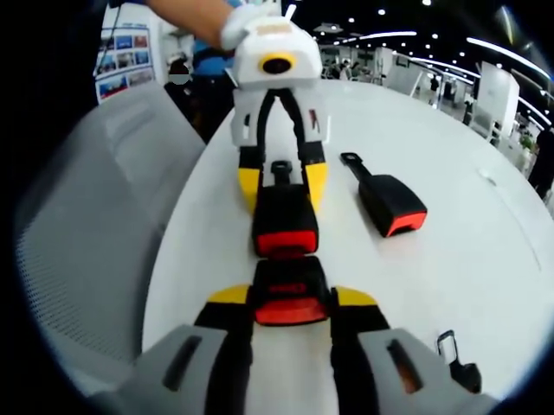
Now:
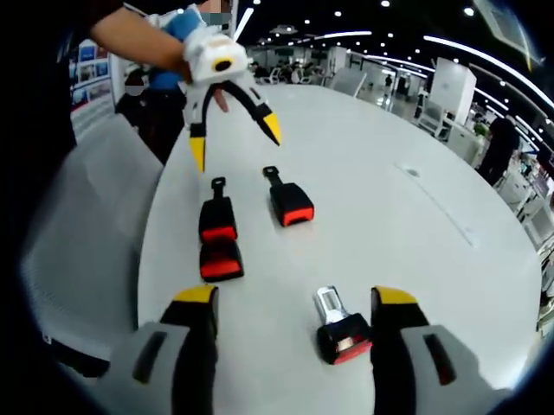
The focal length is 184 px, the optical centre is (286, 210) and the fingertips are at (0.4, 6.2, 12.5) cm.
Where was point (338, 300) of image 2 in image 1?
[454, 350]
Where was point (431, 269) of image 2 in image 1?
out of view
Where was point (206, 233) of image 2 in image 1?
[266, 238]
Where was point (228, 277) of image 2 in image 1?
[309, 322]
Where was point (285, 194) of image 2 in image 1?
[386, 188]
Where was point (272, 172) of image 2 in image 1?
[354, 159]
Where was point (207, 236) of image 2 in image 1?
[267, 244]
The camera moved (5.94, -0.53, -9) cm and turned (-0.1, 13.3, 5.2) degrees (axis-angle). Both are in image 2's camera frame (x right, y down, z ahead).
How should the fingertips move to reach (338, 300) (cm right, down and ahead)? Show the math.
In image 1: (454, 350)
Lens distortion: too large to triangulate
Estimated depth ≈ 18.4 cm
Right of the camera ≈ 5.8 cm
Down from the camera ≈ 10.2 cm
From the fingertips = (right, down, depth) - fingertips = (5.8, 10.2, 18.4) - (0.4, 6.2, 12.5) = (5.4, 4.0, 5.9) cm
Would closing now pinch that exact spot? no
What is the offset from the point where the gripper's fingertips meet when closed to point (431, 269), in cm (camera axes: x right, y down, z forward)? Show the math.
In image 1: out of view, so can't triangulate
Estimated depth ≈ 20.8 cm
Right of the camera ≈ 22.6 cm
Down from the camera ≈ 9.2 cm
From the fingertips = (right, down, depth) - fingertips = (22.6, 9.2, 20.8) - (0.4, 6.2, 12.5) = (22.2, 3.0, 8.3) cm
Would closing now pinch that exact spot? no
